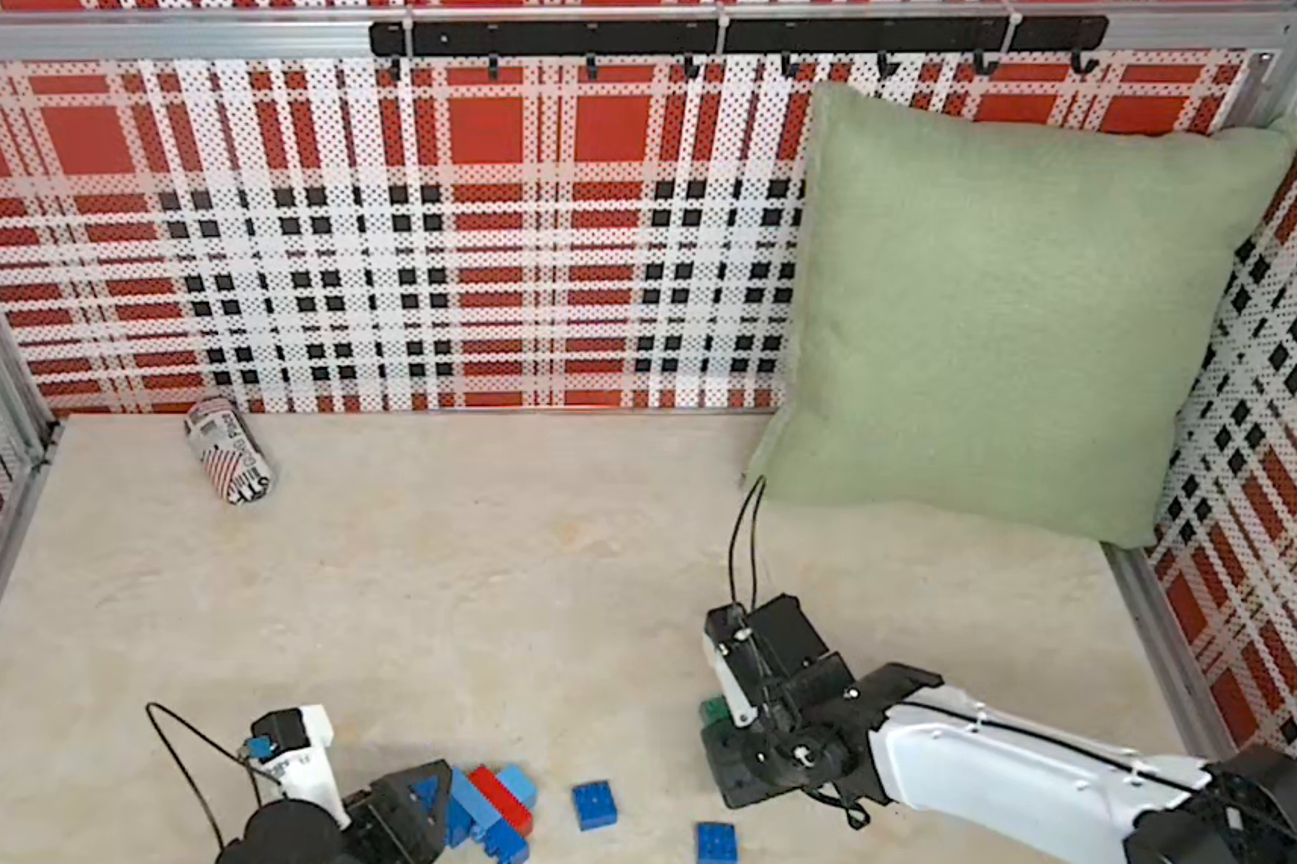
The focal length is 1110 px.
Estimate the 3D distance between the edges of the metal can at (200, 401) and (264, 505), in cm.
15.6
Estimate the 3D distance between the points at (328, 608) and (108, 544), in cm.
25.1
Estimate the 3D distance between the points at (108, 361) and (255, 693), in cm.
44.0
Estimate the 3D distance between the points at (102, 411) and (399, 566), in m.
0.416
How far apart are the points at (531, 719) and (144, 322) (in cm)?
59.6
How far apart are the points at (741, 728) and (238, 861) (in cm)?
39.3
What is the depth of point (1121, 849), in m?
0.479
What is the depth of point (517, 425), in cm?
125.8
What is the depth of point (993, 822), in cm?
58.9
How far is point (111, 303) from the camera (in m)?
1.160
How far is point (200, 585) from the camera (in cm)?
111.1
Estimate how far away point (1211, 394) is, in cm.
106.2
